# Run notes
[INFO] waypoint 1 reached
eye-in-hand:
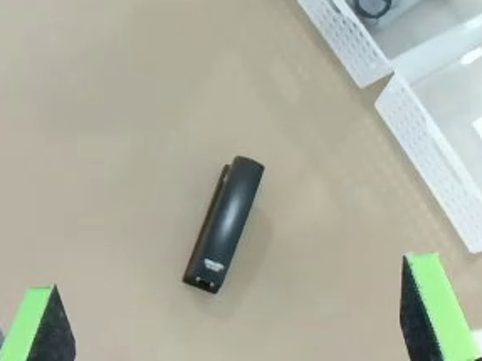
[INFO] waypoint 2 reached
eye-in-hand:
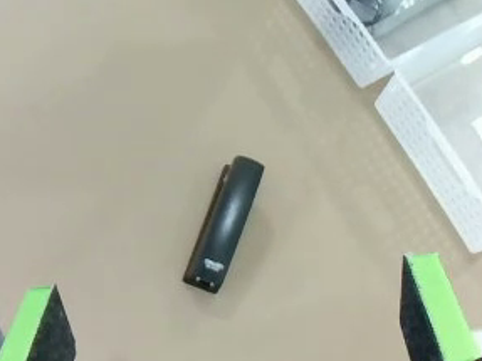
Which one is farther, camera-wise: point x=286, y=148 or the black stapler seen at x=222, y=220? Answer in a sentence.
Of point x=286, y=148 and the black stapler seen at x=222, y=220, the more remote from the camera is point x=286, y=148.
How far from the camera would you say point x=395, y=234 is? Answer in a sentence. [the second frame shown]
Relative to the camera, point x=395, y=234 sits at a depth of 60.4 centimeters.
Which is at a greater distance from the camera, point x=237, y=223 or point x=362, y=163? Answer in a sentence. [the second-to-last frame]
Between point x=362, y=163 and point x=237, y=223, the one that lies farther from the camera is point x=362, y=163.
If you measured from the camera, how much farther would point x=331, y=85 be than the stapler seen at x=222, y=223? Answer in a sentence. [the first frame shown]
The distance from the camera to point x=331, y=85 minus the distance to the stapler seen at x=222, y=223 comes out to 12.6 centimeters.
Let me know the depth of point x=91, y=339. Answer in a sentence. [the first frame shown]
Measured from the camera, point x=91, y=339 is 49.7 centimeters away.
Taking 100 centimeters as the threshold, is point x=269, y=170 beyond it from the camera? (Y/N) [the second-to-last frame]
N
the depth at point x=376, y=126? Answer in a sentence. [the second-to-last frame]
The image puts point x=376, y=126 at a depth of 64.2 centimeters.
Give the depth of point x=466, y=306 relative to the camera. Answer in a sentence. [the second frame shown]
The camera sees point x=466, y=306 at a depth of 59.8 centimeters.
